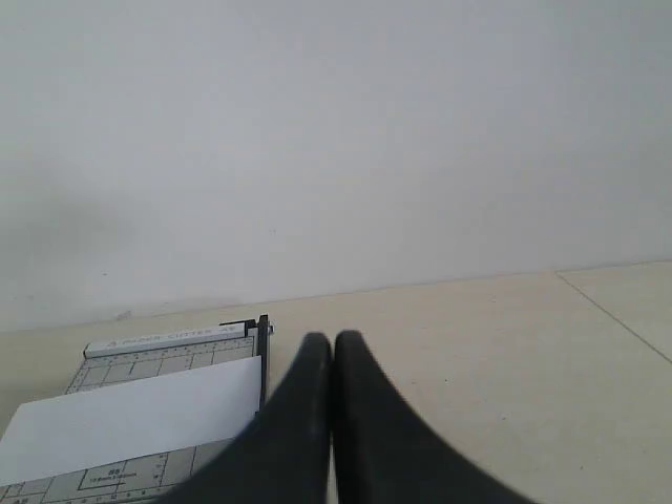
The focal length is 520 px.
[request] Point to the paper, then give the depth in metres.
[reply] 131,420, 0.430 metres
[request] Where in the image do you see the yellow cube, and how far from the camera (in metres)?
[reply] No yellow cube in view, so I can't say.
